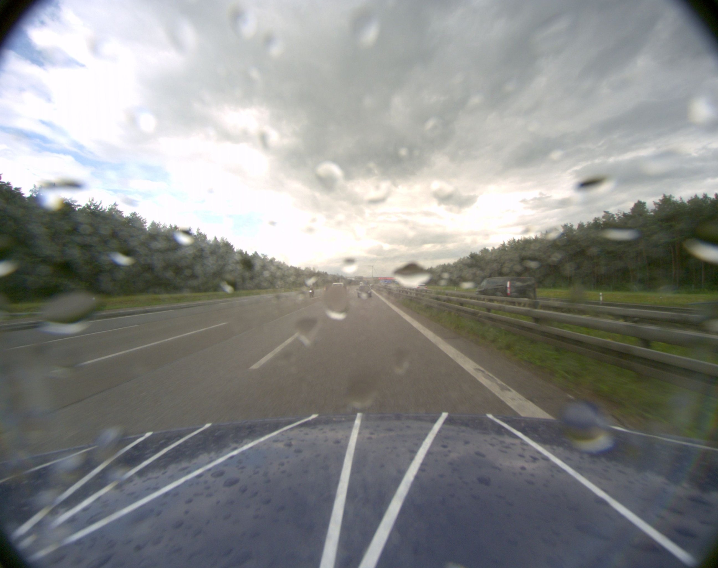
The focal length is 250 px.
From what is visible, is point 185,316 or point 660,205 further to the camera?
point 660,205

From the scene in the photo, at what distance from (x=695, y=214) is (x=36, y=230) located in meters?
81.4

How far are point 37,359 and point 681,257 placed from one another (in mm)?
75287

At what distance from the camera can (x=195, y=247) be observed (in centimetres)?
5032

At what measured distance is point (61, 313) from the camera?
1701cm

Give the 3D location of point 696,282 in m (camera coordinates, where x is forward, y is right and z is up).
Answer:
(37.90, 50.48, 0.60)

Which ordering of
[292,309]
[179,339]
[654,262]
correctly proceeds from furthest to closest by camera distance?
[654,262] → [292,309] → [179,339]

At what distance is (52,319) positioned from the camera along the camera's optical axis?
48.1 feet

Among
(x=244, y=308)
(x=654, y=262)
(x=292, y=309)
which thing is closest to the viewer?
(x=292, y=309)

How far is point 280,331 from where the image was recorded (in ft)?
29.7

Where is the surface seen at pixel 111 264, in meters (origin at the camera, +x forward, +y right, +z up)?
(30.95, -30.52, 2.77)

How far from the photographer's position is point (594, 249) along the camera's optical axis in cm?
5291

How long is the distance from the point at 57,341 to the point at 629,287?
66810 millimetres

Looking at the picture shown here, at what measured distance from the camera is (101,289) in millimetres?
35192

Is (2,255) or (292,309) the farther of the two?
(2,255)

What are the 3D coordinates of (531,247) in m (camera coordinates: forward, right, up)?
(67.61, 46.00, 10.52)

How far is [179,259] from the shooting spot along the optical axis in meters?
48.4

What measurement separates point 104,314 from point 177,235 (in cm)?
4455

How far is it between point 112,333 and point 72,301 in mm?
24416

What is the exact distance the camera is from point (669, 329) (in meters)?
5.06

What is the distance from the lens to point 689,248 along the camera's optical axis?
4206 cm

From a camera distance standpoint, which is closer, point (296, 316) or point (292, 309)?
point (296, 316)

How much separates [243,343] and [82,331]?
27.2ft
